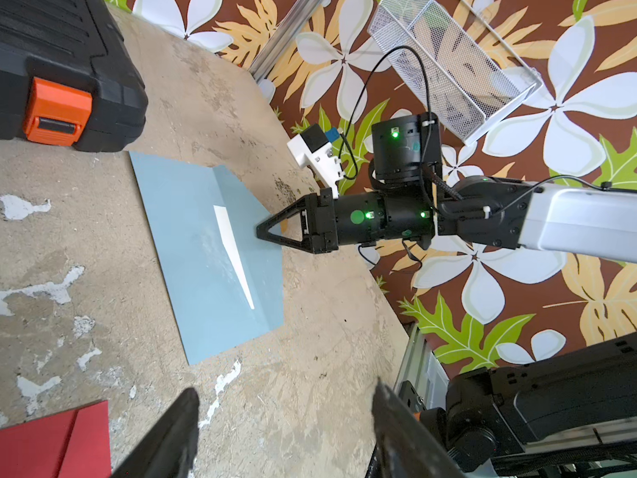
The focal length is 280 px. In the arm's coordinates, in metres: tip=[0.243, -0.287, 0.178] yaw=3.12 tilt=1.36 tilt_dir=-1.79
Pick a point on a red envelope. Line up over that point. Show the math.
Red envelope: pixel (46, 458)
Where the gripper would land: (108, 477)
Gap right in the picture ≈ -0.037 m
Gap up in the picture ≈ 0.003 m
Picture right, in the arm's axes = (cos(yaw), sin(yaw)) = (cos(3.12), sin(3.12)) = (-1.000, 0.022)
Picture up, in the arm's axes = (-sin(yaw), cos(yaw)) = (-0.022, -1.000)
Move = gap right × picture right + gap up × picture up = -0.037 × (-1.000, 0.022) + 0.003 × (-0.022, -1.000) = (0.037, -0.004) m
Target = tip + move = (0.243, -0.287) + (0.037, -0.004) = (0.280, -0.291) m
Distance to move = √(0.037² + (-0.004)²) = 0.037 m
Already lined up (within 0.02 m)? 0.037 ≥ 0.02, so no
